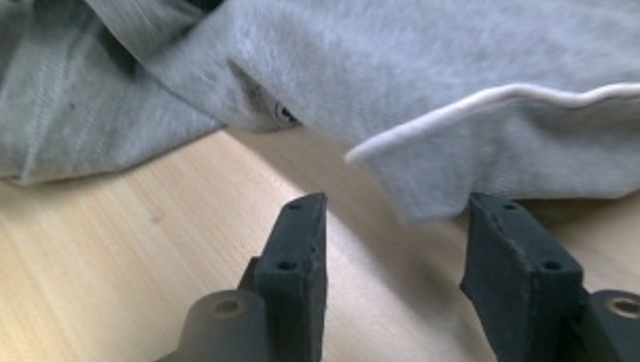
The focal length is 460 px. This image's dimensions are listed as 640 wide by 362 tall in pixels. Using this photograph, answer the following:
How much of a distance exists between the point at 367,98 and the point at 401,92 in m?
0.012

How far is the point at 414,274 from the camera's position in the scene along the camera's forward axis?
0.424 feet

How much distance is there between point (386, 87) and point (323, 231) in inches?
2.25

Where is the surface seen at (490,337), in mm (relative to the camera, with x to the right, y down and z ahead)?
(33, 30, 85)

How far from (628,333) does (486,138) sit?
5.3cm

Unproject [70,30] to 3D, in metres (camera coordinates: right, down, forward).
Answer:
(-0.091, -0.055, 0.179)

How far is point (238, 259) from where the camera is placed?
0.145 m

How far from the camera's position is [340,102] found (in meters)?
0.141

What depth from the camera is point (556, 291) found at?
6.7cm

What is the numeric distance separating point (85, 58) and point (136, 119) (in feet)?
0.089

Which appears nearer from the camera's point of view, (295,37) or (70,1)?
(295,37)

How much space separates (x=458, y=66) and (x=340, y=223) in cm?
6.1

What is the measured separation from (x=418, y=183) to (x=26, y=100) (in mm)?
144

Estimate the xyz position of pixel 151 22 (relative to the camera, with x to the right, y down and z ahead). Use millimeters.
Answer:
(-61, -58, 176)

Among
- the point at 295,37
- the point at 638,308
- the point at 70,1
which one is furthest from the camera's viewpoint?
the point at 70,1

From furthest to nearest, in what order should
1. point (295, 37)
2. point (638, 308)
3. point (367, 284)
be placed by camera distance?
1. point (295, 37)
2. point (367, 284)
3. point (638, 308)

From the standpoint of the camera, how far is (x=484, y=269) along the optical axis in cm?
8.8

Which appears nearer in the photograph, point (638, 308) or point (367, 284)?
point (638, 308)

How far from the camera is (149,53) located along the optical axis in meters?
0.183

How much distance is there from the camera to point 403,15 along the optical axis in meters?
0.156

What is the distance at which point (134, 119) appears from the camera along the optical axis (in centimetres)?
18.0

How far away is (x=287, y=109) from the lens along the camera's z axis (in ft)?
0.549

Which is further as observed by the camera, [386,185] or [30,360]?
[30,360]
